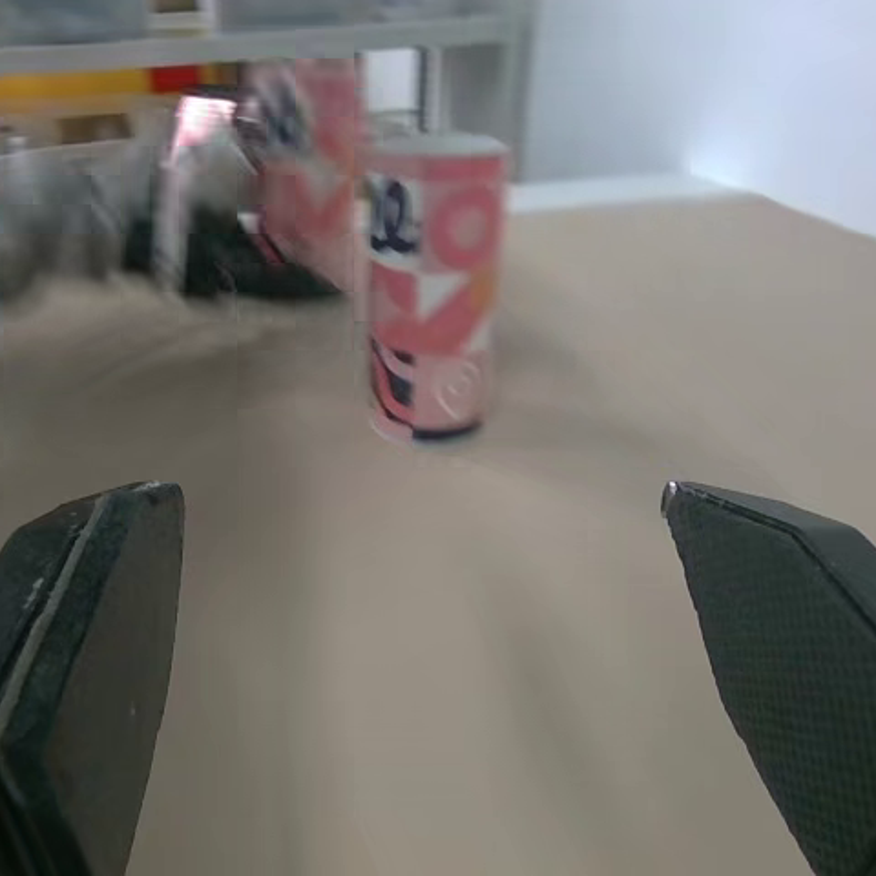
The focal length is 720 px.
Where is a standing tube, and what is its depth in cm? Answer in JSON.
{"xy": [433, 281], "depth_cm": 34.2}
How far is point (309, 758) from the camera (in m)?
0.23
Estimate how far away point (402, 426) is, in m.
0.38
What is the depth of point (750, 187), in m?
0.76
